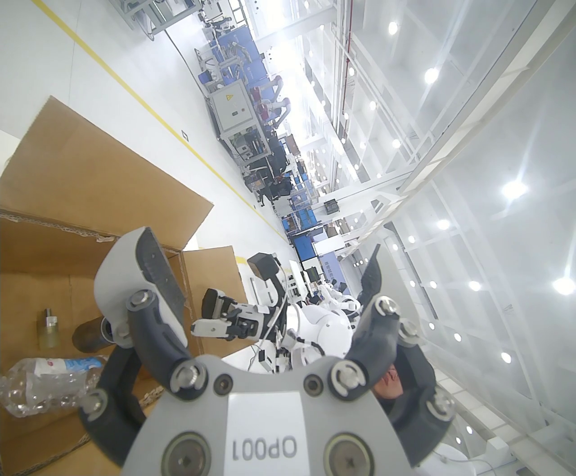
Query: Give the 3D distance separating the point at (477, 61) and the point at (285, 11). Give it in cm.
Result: I get 512.4 centimetres.
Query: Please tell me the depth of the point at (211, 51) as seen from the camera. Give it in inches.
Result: That's 198.8 inches.
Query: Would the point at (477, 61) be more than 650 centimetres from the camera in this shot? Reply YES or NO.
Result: NO.
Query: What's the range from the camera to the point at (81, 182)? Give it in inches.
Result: It's 8.9 inches away.
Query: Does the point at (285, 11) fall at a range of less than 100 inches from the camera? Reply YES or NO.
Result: NO.
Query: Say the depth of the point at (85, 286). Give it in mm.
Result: Maybe 387 millimetres.
